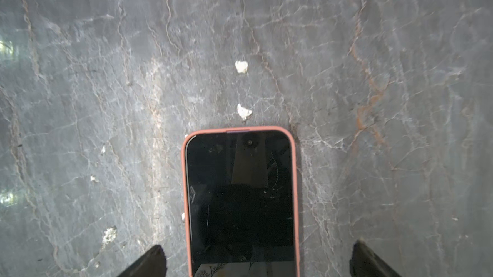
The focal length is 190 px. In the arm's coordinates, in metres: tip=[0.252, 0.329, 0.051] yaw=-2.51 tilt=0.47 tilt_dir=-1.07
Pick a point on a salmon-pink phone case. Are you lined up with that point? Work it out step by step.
Salmon-pink phone case: pixel (187, 219)
Spot straight below the gripper: (251, 228)
Error right in the image ≈ -0.043 m
Error up in the image ≈ 0.007 m
Image right, in the arm's axes = (cos(yaw), sin(yaw)) = (cos(-2.51), sin(-2.51)) = (-0.807, -0.590)
Image up, in the arm's axes = (-sin(yaw), cos(yaw)) = (0.590, -0.807)
Move = error right × image right + error up × image up = -0.043 × (-0.807, -0.590) + 0.007 × (0.590, -0.807) = (0.039, 0.020) m
Goal = tip + move = (0.252, 0.329) + (0.039, 0.020) = (0.291, 0.349) m
Length of the move = √(0.039² + 0.020²) = 0.044 m
Lined up (within 0.02 m)? 0.044 ≥ 0.02, so no
